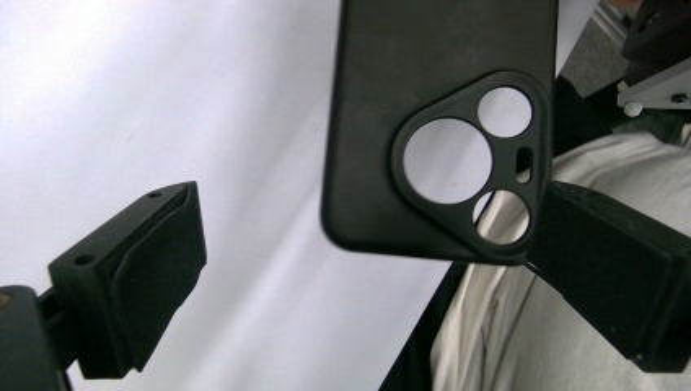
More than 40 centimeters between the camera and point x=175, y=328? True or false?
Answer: False.
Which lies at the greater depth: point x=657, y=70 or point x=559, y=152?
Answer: Point x=559, y=152 is further away.
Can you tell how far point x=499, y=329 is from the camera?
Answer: About 27.5 centimeters.
